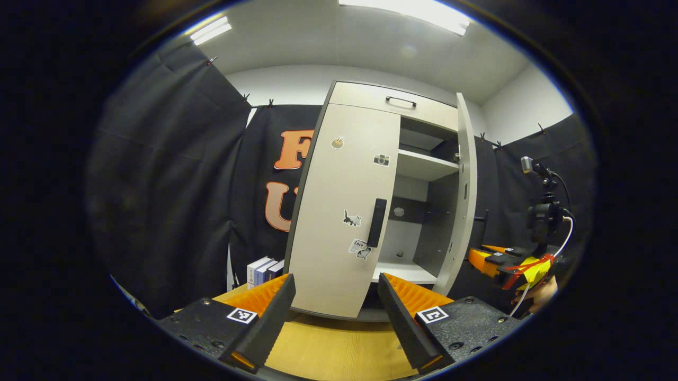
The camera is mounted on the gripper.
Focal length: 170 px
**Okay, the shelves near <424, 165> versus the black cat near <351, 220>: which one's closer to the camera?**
the black cat

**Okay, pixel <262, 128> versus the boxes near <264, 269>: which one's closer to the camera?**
the boxes near <264, 269>

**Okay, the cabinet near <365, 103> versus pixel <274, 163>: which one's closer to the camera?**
the cabinet near <365, 103>

